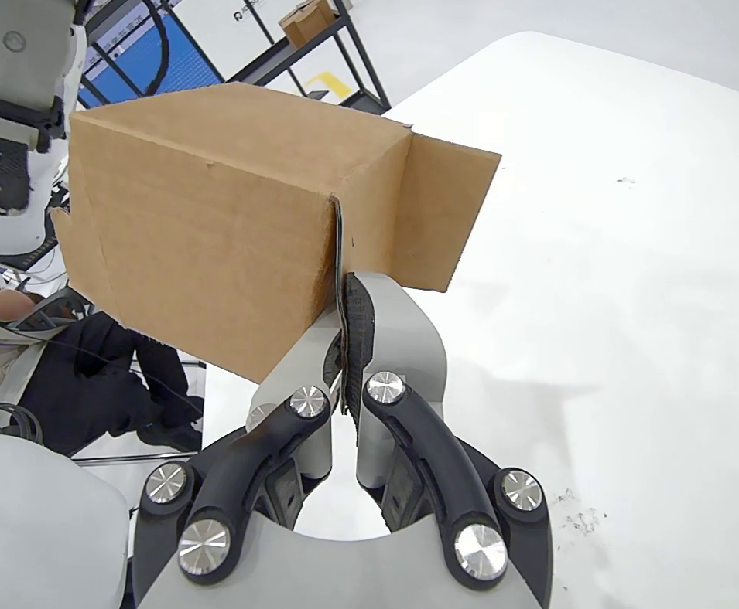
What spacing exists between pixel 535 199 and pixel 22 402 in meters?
1.143

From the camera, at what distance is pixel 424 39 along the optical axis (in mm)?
2305

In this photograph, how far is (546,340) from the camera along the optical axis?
26.7 centimetres

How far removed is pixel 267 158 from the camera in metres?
0.094

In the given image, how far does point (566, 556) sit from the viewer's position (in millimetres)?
197

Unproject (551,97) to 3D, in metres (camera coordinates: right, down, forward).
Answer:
(0.210, -0.242, 0.413)

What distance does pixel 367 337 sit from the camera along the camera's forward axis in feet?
0.305

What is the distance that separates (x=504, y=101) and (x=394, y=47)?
2537 mm

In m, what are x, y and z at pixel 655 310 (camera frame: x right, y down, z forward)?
(0.190, 0.004, 0.241)

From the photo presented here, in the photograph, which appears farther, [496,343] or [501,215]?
[501,215]

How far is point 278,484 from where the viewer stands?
7.5 cm

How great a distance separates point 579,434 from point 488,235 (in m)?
0.191

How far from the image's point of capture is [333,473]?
0.290m

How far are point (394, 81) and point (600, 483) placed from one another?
7.854 feet

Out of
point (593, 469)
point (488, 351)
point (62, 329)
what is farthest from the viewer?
point (62, 329)

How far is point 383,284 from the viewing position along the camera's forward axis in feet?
0.333

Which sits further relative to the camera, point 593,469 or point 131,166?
point 593,469
